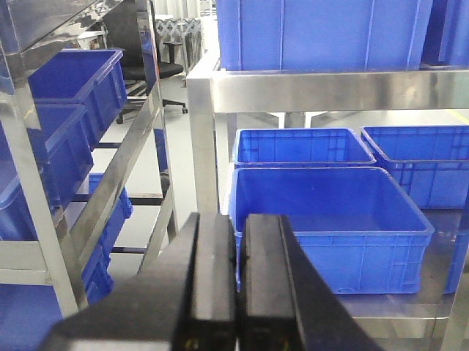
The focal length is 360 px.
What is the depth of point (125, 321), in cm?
6.2
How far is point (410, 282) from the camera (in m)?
0.784
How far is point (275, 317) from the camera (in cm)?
6.9
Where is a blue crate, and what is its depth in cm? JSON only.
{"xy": [315, 146], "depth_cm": 133.2}
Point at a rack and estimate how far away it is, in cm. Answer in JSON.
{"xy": [54, 259], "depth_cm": 67.0}
